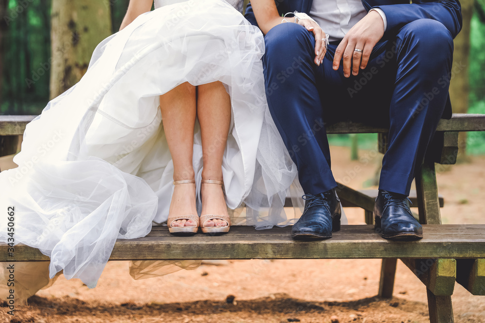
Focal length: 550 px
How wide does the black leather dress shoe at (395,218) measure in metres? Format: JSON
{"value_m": 0.11}
